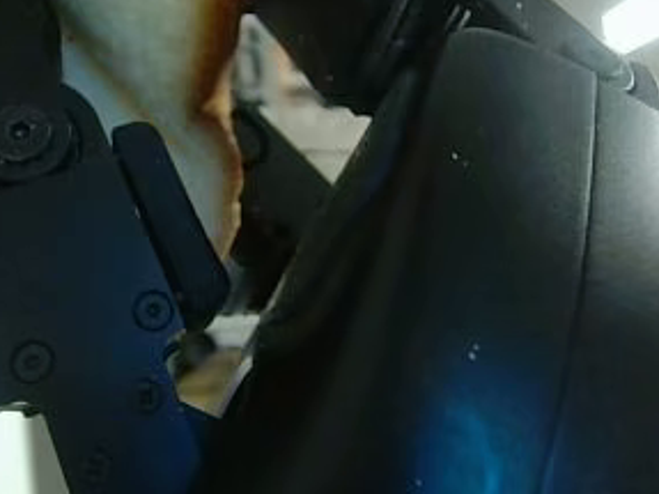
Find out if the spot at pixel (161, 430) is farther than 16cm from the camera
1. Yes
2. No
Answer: 2. No
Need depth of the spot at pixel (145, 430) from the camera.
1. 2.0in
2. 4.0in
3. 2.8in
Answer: 3. 2.8in
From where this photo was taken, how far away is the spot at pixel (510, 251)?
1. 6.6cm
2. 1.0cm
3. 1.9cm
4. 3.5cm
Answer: 1. 6.6cm
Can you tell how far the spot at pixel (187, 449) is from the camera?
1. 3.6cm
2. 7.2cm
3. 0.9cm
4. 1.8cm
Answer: 2. 7.2cm
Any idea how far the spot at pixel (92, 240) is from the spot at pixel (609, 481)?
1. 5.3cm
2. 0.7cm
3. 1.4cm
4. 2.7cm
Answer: 1. 5.3cm
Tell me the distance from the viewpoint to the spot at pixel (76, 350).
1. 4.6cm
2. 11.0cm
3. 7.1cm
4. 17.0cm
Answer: 3. 7.1cm
